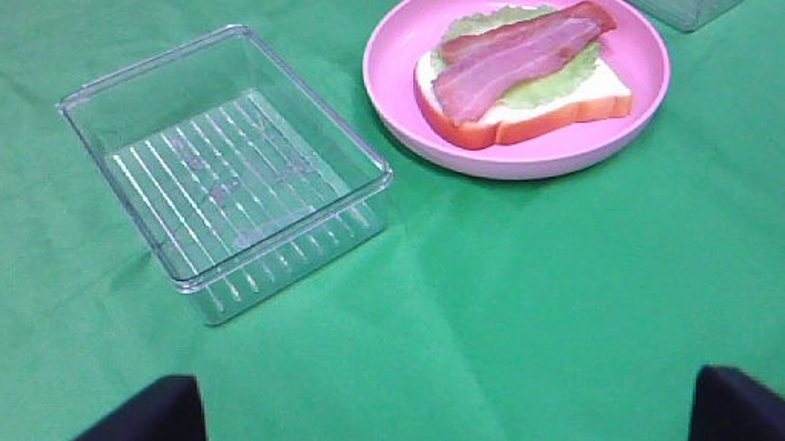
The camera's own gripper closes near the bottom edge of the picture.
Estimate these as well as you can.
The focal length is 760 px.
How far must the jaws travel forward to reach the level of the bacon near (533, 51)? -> I'd say 43.7 cm.
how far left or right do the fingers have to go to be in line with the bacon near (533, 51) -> For the bacon near (533, 51): 6.9 cm to the right.
